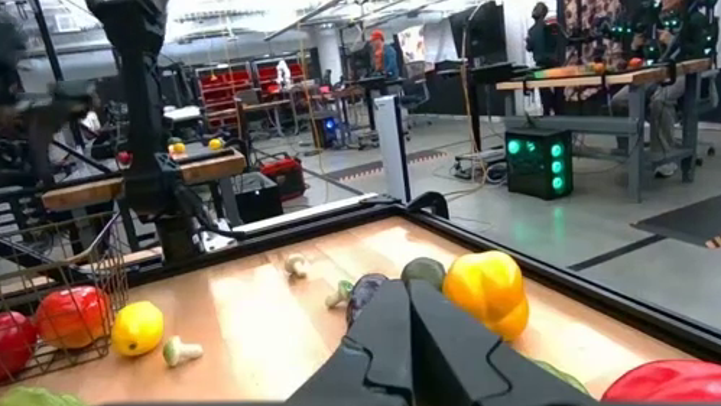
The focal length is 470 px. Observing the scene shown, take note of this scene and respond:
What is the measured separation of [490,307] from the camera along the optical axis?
0.405m

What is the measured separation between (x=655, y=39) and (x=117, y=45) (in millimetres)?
3341

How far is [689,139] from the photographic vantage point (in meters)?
3.462

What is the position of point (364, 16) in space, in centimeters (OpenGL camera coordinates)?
(4.7, 211.5, -546.4)

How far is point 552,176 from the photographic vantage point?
343.8 cm

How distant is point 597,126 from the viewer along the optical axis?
10.356 feet

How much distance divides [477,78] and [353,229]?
10.285 ft

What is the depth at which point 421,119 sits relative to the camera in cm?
618.9

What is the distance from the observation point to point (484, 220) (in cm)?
328.8

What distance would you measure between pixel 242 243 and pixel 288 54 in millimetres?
4946

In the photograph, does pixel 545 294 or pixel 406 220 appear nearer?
pixel 545 294

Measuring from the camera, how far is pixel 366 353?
7.0cm

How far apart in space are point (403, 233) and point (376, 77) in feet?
16.007

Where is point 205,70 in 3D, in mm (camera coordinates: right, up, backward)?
(-1644, 1407, -5053)

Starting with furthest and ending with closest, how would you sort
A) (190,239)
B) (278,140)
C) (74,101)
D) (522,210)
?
(278,140) > (522,210) > (190,239) > (74,101)

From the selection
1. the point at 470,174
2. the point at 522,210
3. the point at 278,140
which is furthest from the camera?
the point at 278,140

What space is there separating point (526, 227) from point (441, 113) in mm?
3074

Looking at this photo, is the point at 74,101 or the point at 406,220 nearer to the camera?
the point at 74,101

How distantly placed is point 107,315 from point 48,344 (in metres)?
0.066

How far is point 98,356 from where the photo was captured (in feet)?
1.670

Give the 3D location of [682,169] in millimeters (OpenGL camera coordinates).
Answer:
(2438, 249, -3570)

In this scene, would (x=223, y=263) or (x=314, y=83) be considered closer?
(x=223, y=263)

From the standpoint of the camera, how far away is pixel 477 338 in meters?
0.075
